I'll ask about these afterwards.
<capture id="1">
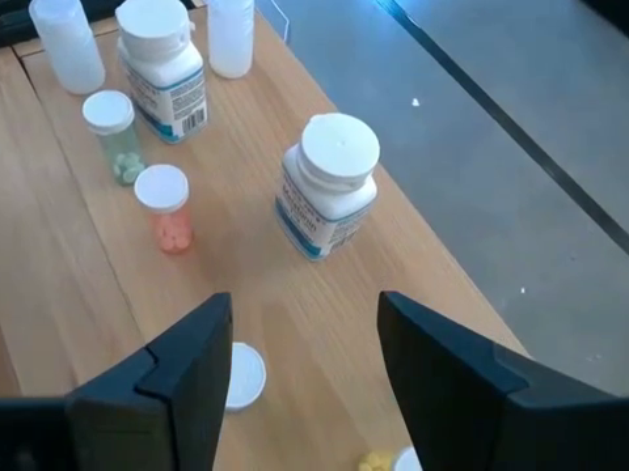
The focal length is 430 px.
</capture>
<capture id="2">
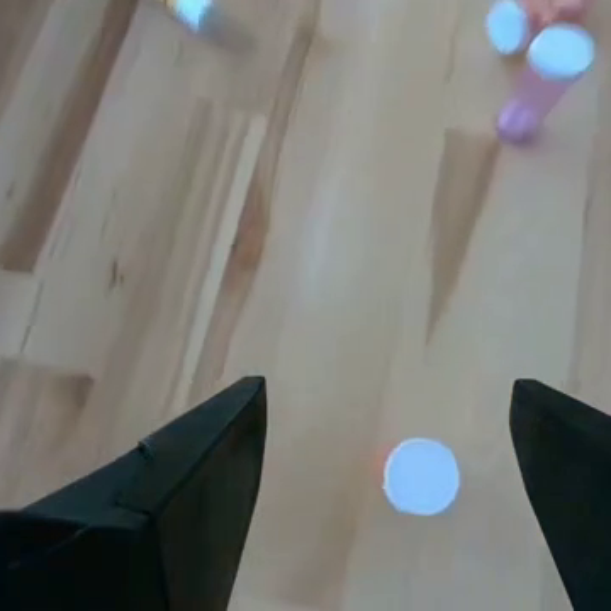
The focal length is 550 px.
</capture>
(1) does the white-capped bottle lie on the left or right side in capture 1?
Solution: left
